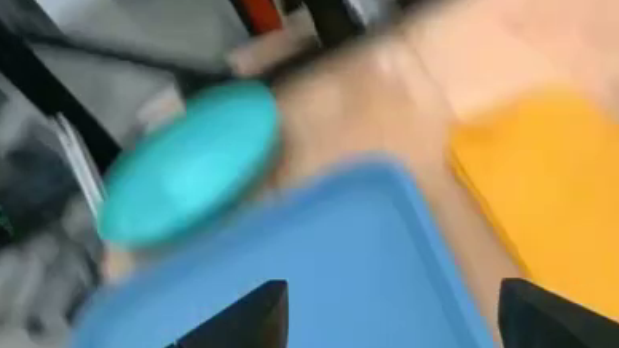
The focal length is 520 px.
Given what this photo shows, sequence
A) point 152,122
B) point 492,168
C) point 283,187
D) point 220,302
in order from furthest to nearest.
1. point 152,122
2. point 283,187
3. point 220,302
4. point 492,168

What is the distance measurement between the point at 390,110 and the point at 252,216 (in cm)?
18.0

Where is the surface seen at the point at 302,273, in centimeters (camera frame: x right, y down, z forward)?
(-0.6, 8.3, 42.7)

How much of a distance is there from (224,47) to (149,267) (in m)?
2.50

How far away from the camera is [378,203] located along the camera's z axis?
0.44 m

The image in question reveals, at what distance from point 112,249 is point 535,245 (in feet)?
1.58

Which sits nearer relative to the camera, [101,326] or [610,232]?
[610,232]

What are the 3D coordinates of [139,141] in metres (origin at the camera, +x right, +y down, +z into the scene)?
(-0.244, -0.046, 0.765)

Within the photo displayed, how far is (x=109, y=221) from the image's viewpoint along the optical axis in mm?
612

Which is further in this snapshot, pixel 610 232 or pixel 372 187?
pixel 372 187

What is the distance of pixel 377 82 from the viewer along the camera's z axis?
59.6cm

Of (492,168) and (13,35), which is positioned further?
(13,35)

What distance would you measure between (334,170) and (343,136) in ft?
0.25

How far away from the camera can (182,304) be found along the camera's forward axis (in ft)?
1.57

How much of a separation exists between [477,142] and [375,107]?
0.16 meters

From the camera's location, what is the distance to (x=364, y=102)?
1.888 ft

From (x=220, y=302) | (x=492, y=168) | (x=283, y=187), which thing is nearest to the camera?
(x=492, y=168)

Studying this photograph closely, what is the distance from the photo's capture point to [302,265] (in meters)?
0.44

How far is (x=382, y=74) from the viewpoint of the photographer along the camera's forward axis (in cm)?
60.2

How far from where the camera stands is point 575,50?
0.46 m

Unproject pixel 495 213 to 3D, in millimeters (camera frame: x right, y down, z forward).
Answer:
(133, 28, 361)

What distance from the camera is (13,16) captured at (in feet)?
2.07

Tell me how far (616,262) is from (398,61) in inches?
14.76
